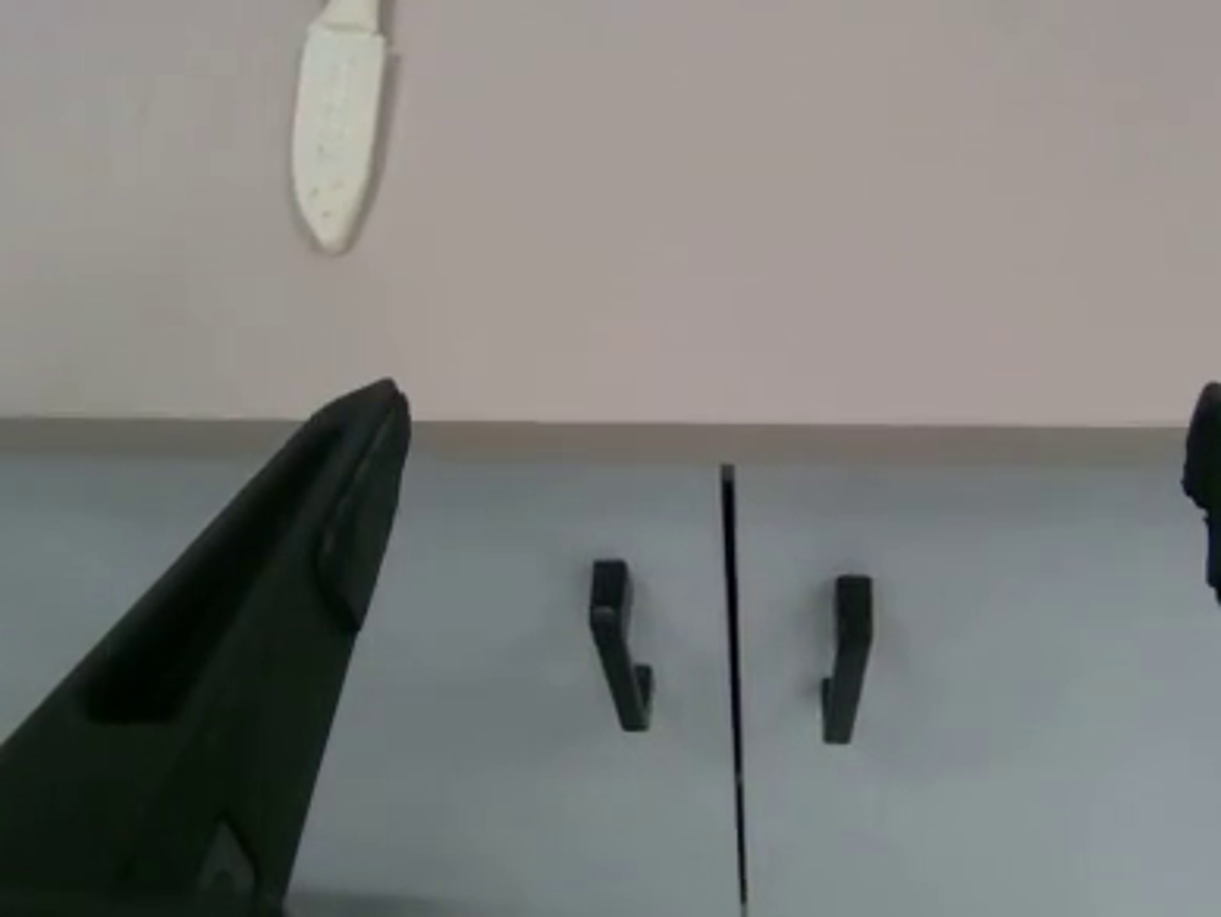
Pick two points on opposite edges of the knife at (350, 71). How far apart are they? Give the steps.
Real size ≈ 3.1 cm
Edges: (300, 66), (388, 75)
Size in the image = √((388 - 300)² + (75 - 66)²) = 88 px
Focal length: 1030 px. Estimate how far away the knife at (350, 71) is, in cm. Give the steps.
Depth = focal length × real size / size in the image = 1030 × 3.1 / 88 = 36.3 cm
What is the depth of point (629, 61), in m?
0.352
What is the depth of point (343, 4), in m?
0.362
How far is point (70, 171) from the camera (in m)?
0.326
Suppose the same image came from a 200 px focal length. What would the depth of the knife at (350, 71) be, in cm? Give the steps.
Depth = focal length × real size / size in the image = 200 × 3.1 / 88 = 7.0 cm
